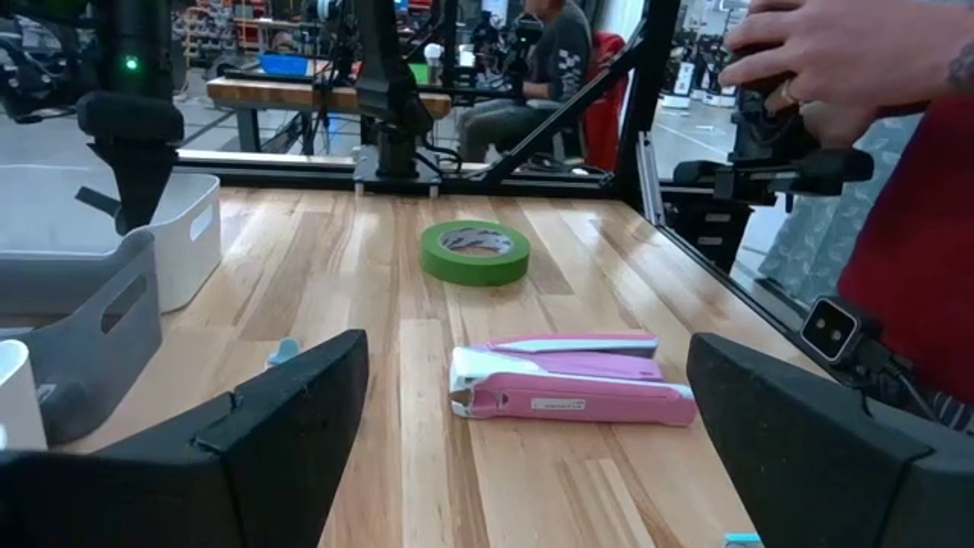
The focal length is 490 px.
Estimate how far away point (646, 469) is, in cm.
31.2
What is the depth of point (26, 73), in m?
0.355
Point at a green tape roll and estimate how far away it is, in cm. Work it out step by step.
Position in the image: (475, 253)
Opposite edges: (420, 253), (528, 253)
Apparent size = 528 - 420 = 108 px
Actual size ≈ 11.6 cm
Distance = focal length · actual size / apparent size = 490 · 11.6 / 108 = 52.6 cm
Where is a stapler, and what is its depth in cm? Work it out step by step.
Position in the image: (563, 378)
Opposite edges: (451, 372), (663, 379)
Apparent size = √((663 - 451)² + (379 - 372)²) = 212 px
Actual size ≈ 15.2 cm
Distance = focal length · actual size / apparent size = 490 · 15.2 / 212 = 35.1 cm
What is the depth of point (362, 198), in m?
0.711
